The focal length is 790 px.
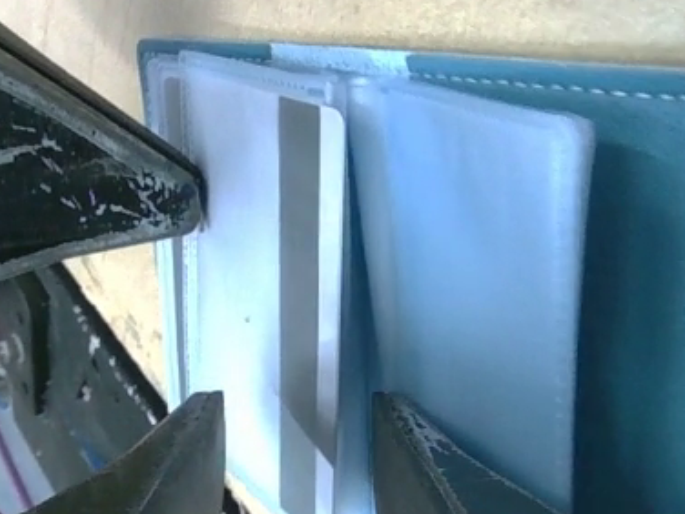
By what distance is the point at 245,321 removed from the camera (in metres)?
0.163

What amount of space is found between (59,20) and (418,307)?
0.173 metres

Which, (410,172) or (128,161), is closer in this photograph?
(410,172)

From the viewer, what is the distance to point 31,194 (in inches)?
5.93

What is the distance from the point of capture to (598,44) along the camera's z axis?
103 mm

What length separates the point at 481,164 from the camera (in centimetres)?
10.5

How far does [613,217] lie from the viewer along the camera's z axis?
0.101m

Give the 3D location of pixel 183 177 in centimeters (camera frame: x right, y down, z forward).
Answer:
(-3.3, -1.6, 16.2)

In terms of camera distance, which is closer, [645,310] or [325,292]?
[645,310]

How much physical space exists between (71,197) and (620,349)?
0.105 m

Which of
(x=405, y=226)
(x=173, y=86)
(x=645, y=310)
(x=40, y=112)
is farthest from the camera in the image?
(x=173, y=86)

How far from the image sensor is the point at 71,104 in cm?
14.5

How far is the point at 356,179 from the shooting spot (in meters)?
0.129

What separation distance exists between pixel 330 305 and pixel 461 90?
4.3 cm

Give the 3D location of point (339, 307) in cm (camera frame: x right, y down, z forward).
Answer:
(-0.1, 0.9, 13.5)

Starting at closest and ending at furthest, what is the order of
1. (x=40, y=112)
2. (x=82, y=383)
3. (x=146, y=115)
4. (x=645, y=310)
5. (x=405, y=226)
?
1. (x=645, y=310)
2. (x=405, y=226)
3. (x=40, y=112)
4. (x=146, y=115)
5. (x=82, y=383)

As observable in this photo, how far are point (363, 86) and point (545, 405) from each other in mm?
55

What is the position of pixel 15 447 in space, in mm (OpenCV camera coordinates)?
(-183, 107, 431)

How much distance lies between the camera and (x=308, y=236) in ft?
0.454

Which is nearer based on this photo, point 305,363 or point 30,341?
point 305,363

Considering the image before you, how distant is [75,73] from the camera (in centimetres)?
24.0

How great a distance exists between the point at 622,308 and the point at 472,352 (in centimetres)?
2.2

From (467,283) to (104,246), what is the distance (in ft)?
0.271
